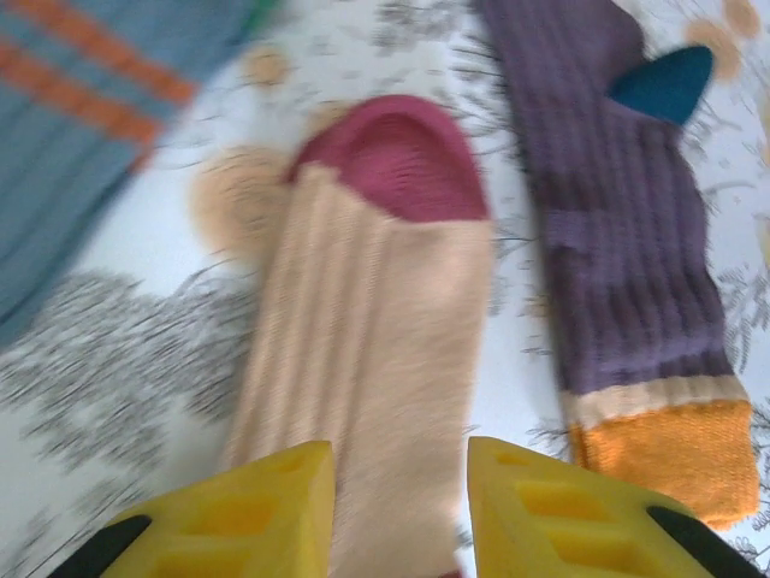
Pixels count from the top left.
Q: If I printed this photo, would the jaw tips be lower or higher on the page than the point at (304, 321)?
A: lower
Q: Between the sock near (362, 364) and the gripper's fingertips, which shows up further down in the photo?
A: the gripper's fingertips
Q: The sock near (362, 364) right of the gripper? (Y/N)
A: N
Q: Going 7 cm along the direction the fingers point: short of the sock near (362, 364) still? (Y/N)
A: N
